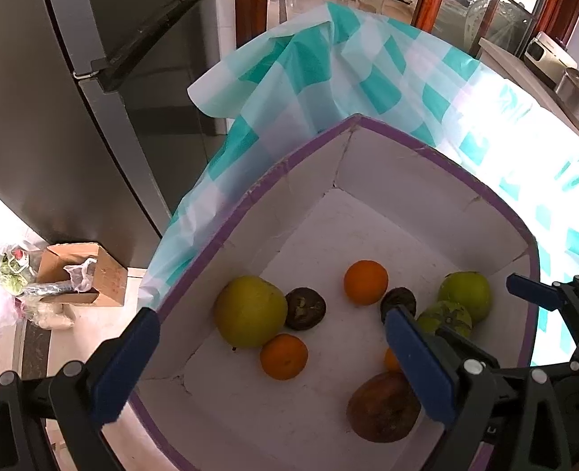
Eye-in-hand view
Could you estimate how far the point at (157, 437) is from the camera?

4.6 inches

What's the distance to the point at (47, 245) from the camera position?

29.5 inches

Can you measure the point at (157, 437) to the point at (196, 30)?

34.8 inches

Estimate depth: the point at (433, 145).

14.7 inches

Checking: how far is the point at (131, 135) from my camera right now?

15.3 inches

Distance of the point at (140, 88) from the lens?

14.8 inches

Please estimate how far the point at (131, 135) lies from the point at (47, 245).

30.4 inches

